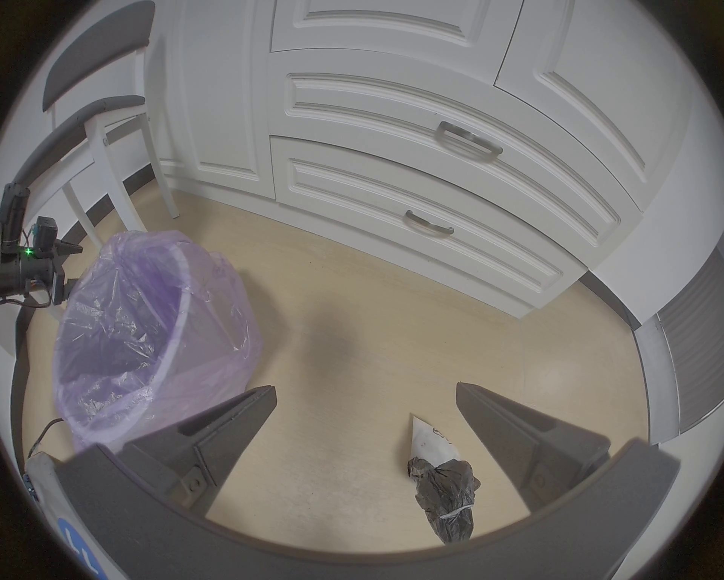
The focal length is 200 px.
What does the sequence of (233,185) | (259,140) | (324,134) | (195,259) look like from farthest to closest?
(233,185) → (259,140) → (324,134) → (195,259)

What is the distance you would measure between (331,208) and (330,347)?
32.4cm

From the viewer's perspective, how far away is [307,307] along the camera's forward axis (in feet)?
1.39

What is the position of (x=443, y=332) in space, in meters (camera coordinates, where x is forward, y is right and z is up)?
(0.443, 0.194, -0.101)

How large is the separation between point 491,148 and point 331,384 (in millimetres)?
491

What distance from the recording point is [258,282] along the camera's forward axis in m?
0.43

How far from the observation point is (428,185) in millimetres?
335

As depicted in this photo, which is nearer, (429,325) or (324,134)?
(324,134)

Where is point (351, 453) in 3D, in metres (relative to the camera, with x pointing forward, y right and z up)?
(0.273, -0.019, -0.277)

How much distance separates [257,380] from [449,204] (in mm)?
498

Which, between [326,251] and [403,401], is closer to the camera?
[403,401]

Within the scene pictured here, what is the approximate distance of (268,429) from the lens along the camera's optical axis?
27.2 cm

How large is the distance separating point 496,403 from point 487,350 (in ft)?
1.53

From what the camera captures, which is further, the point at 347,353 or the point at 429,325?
the point at 429,325

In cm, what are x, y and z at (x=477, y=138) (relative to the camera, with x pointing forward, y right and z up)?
(23.2, 18.2, 23.9)

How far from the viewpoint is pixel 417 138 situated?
0.27 m

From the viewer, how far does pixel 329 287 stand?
18.17 inches

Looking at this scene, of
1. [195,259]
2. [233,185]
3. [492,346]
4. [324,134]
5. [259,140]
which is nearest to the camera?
[195,259]

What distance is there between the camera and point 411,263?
51.2cm

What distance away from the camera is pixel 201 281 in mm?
159

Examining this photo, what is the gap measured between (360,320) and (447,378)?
22.9 cm

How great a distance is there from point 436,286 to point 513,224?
0.834ft

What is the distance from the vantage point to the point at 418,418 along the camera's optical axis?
30.5 centimetres
